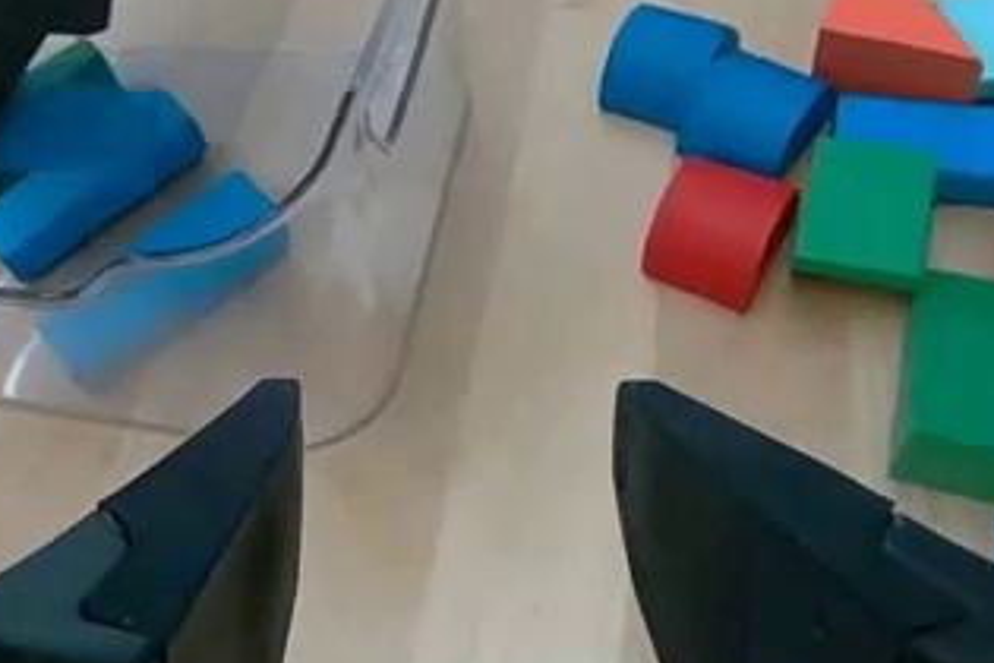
Would the horizontal pixel coordinate of the centre be larger than that of the long green block seen at (976,446)?
no
To set a cup at the far left of the pair in the image, next to which object should it go, the short blue block seen at (752,112) or the long green block seen at (976,446)?
the short blue block
In a left-right mirrored copy of this photo, which side shows the short blue block seen at (752,112), left or right?
left
